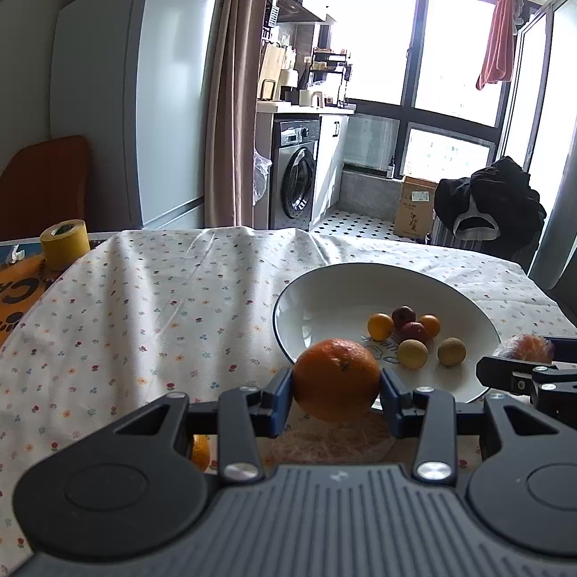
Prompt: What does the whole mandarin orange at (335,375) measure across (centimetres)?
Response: 3.6 cm

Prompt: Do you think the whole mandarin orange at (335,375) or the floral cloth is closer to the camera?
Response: the whole mandarin orange

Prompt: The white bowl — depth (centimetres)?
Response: 33.5 cm

